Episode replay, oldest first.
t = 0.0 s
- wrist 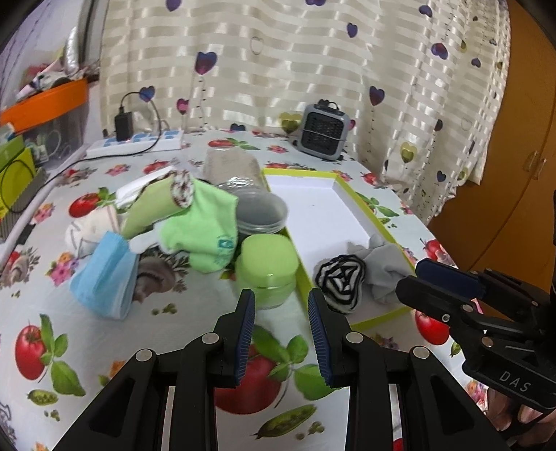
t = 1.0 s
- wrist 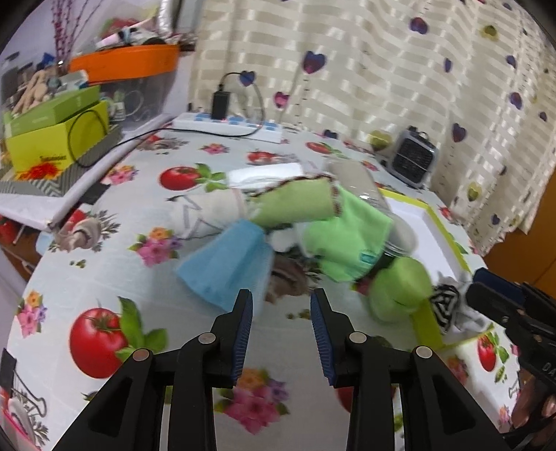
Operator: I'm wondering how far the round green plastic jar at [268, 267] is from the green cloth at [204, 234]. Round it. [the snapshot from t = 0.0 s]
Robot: 9 centimeters
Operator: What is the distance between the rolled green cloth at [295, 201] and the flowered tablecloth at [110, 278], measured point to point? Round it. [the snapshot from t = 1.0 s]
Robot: 21 centimeters
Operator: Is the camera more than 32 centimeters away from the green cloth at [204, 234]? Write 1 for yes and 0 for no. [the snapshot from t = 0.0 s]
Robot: 0
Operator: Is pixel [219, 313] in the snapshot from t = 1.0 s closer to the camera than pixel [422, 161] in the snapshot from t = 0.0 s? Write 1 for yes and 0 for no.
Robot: 1
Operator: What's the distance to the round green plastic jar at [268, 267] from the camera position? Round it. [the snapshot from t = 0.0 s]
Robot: 18 centimeters
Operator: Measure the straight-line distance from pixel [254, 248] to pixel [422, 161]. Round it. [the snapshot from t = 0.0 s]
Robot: 96 centimeters
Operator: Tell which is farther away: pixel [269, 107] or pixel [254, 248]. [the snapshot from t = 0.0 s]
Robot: Pixel [269, 107]
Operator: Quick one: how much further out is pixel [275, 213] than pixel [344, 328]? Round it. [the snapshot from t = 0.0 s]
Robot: 15 centimeters
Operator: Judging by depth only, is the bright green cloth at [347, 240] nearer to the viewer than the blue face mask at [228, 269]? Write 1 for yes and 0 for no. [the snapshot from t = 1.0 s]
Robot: 0
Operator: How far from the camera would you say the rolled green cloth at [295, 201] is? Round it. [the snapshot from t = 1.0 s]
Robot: 22 centimeters
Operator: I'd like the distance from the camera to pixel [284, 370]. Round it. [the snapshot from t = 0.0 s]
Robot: 17 centimeters
